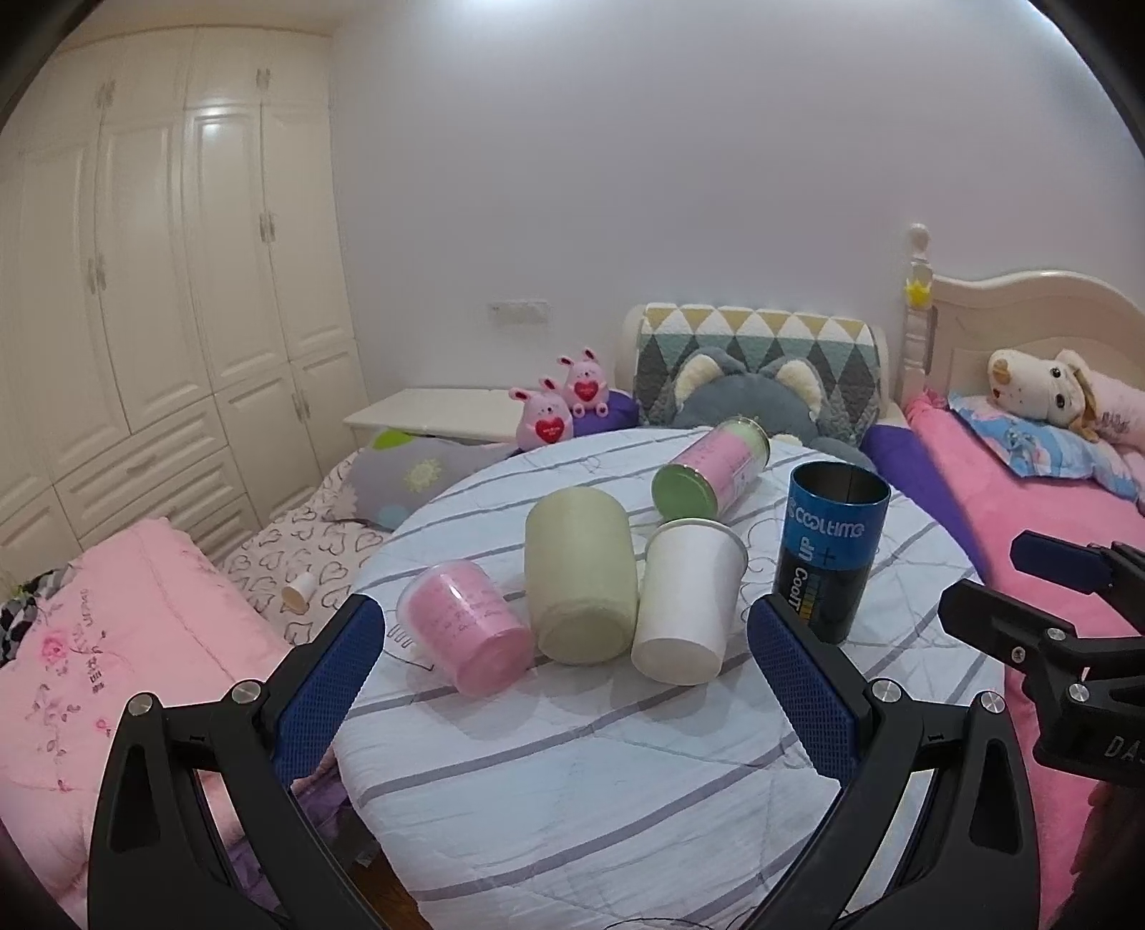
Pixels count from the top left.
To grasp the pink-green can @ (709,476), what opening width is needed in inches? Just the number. 2.4
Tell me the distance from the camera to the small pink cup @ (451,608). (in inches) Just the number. 9.5
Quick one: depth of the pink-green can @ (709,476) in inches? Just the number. 13.8
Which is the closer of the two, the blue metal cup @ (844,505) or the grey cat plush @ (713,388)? blue metal cup
